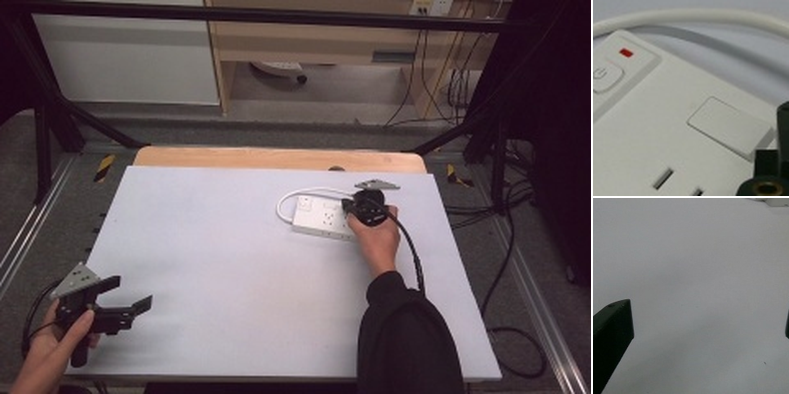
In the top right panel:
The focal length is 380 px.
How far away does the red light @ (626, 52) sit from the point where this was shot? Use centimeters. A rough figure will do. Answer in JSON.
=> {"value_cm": 16}
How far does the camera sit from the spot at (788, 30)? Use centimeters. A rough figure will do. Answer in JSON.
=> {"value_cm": 14}
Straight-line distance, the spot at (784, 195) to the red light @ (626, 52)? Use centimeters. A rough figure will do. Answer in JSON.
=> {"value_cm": 11}
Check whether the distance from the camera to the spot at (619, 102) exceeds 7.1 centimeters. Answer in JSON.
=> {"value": true}
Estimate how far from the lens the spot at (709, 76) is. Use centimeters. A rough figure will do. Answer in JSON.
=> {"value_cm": 14}
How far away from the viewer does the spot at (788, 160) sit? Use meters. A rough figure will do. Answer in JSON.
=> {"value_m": 0.07}
